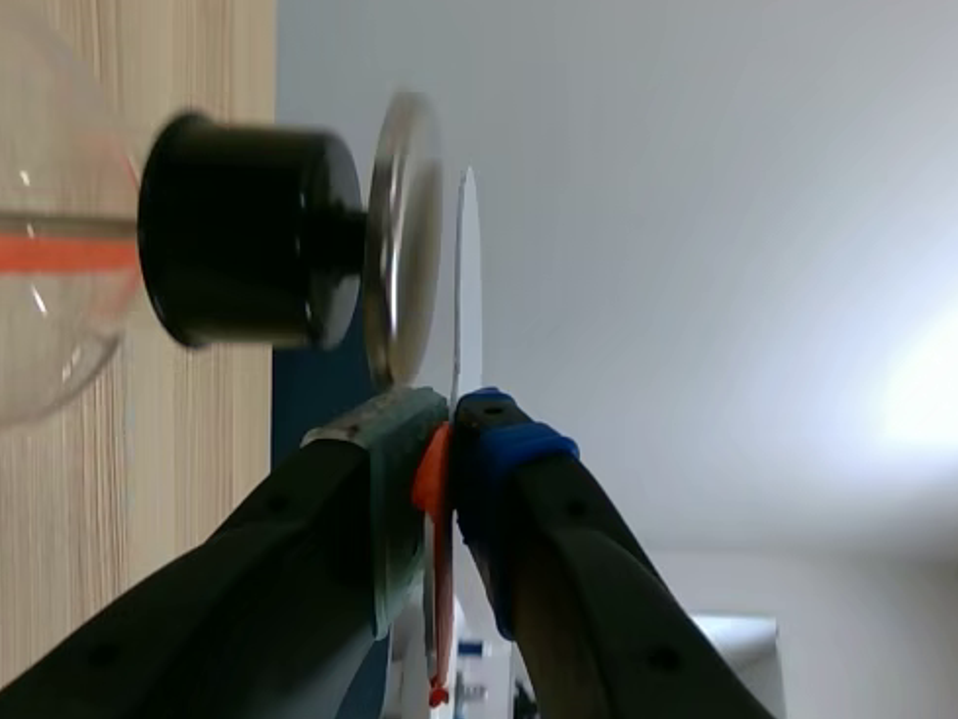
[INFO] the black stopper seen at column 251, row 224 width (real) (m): 0.033
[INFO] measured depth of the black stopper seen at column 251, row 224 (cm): 11.4
